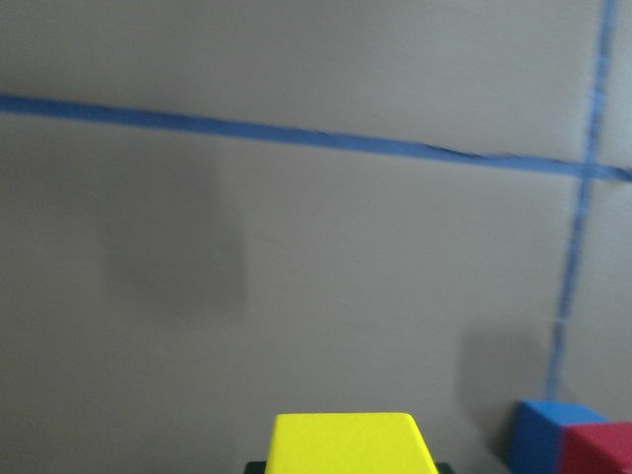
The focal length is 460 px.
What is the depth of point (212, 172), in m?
0.268
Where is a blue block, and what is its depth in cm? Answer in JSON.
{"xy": [540, 420], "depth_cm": 29.4}
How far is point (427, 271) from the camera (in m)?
0.297
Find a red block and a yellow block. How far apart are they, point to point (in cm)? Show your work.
Red block: at (597, 448), depth ≈ 24.2 cm
Yellow block: at (312, 443), depth ≈ 14.1 cm
Offset across the image ≈ 15.8 cm
Depth offset = 24.2 - 14.1 = 10.1 cm
Total distance = √(offset across the image² + depth offset²) = √(15.8² + 10.1²) = 18.8 cm
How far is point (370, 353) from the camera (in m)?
0.294
